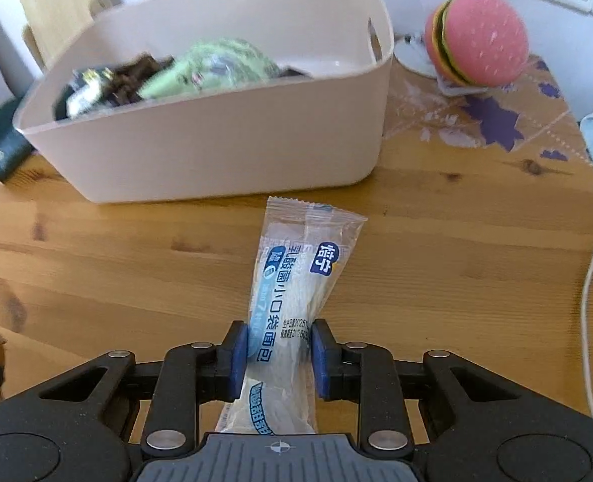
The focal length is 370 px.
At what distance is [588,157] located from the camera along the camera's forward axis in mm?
282

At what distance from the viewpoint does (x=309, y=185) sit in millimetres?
278

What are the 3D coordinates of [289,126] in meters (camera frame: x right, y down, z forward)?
(-0.004, -0.069, 0.219)

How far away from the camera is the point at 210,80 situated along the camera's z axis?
0.257 m

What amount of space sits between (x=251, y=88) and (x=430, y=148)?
181mm

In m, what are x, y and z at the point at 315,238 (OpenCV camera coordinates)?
(0.006, -0.001, 0.123)

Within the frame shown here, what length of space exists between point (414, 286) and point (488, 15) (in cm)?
22.7

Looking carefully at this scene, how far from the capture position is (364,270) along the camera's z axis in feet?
0.834

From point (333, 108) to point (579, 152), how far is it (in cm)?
26.9

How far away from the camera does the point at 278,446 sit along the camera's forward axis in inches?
2.23

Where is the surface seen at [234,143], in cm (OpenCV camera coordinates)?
(-3.9, -6.2, 23.2)

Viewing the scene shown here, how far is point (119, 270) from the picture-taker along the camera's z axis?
28.0cm

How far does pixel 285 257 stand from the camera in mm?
124

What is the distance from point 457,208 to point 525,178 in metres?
0.079

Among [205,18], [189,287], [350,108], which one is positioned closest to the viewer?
[350,108]

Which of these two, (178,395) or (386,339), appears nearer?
(178,395)

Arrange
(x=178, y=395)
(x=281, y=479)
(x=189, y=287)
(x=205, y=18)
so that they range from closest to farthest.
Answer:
(x=281, y=479) < (x=178, y=395) < (x=189, y=287) < (x=205, y=18)

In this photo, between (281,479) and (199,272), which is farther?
(199,272)

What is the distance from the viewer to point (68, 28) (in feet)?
1.227

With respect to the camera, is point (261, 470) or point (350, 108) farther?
point (350, 108)

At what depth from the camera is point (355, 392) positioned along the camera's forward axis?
0.306 feet

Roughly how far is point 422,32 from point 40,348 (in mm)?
507

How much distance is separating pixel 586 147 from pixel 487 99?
4.61 inches
